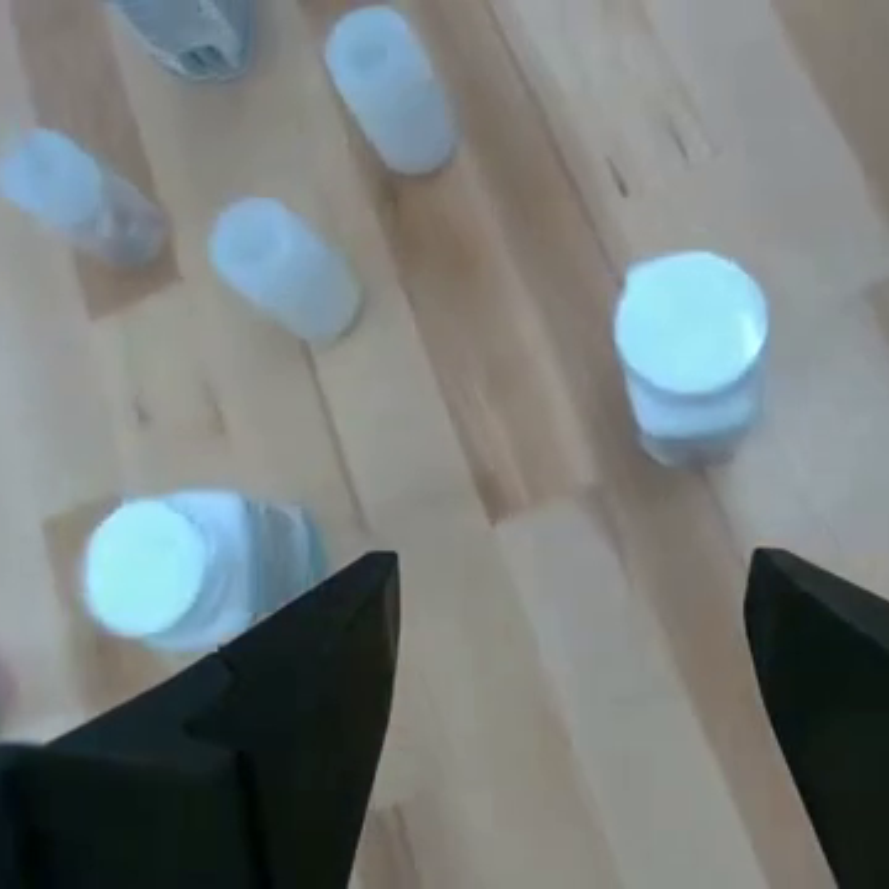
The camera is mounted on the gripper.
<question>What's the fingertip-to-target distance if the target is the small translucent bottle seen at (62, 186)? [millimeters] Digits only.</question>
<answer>273</answer>
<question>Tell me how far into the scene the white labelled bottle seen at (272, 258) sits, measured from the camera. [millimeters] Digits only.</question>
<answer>263</answer>
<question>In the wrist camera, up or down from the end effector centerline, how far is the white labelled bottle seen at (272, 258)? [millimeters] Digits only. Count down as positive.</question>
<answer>-22</answer>
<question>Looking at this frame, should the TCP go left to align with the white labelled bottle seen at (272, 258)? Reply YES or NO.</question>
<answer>YES</answer>
